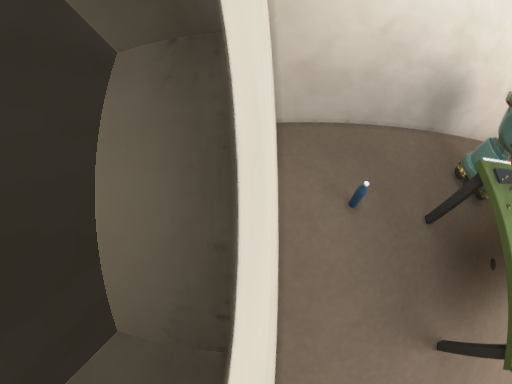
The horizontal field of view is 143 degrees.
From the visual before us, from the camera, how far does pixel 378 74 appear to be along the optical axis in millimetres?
1249

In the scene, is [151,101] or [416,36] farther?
[416,36]

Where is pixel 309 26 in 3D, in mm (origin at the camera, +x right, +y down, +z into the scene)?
(352, -1089, 1013)

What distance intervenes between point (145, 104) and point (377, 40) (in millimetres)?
1642

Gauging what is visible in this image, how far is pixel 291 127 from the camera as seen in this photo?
5.891 ft

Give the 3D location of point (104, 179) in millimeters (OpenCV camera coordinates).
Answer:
(-75, -6, 83)

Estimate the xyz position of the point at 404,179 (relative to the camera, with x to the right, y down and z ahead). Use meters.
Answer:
(1.257, -0.106, 1.422)

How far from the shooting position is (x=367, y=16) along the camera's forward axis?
0.86 m

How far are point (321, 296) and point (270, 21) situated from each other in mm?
1782

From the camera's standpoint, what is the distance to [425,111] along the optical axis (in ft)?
4.74

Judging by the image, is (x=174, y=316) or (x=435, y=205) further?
(x=435, y=205)

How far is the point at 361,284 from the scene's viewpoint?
43.79 inches

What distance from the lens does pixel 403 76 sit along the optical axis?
3.934 feet

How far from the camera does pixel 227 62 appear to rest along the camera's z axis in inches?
12.87

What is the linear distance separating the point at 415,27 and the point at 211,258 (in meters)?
1.82

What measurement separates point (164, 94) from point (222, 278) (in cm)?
25.6

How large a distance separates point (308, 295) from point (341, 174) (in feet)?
3.05

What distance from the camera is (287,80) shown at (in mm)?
1430

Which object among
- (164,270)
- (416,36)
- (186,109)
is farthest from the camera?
(416,36)

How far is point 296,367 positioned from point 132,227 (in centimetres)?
135.8

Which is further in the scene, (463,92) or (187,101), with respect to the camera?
(463,92)

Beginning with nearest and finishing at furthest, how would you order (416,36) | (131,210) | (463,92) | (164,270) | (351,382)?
(131,210)
(164,270)
(351,382)
(416,36)
(463,92)

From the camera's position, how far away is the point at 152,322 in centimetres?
10.8
